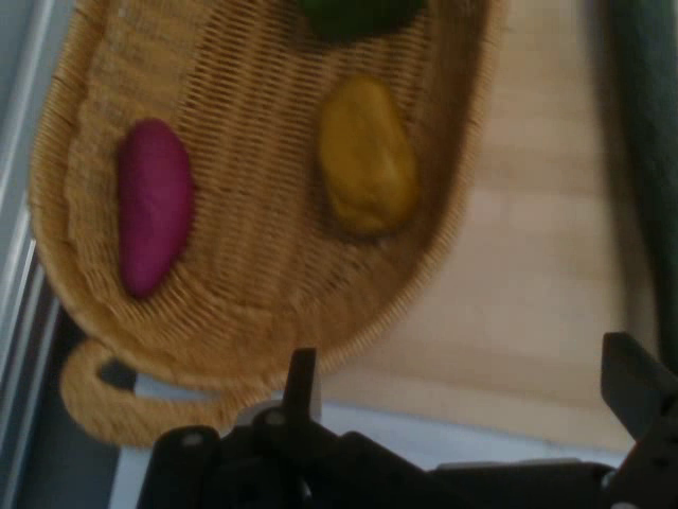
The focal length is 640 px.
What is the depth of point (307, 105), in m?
0.439
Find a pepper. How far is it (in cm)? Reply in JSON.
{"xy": [355, 16], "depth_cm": 41.1}
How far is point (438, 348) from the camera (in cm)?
39.4
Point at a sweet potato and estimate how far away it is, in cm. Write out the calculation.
Location: (153, 205)
Endpoints: (156, 120), (156, 287)
Span in the image = 287 − 120 = 167 px
True span ≈ 10.9 cm
Depth = focal length × true span ÷ span in the image = 640 × 10.9 ÷ 167 = 41.8 cm
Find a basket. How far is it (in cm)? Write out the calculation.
Location: (255, 318)
Endpoints: (33, 223), (456, 223)
Span in the image = 456 − 33 = 423 px
True span ≈ 24.9 cm
Depth = focal length × true span ÷ span in the image = 640 × 24.9 ÷ 423 = 37.7 cm
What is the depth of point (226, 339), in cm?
41.0
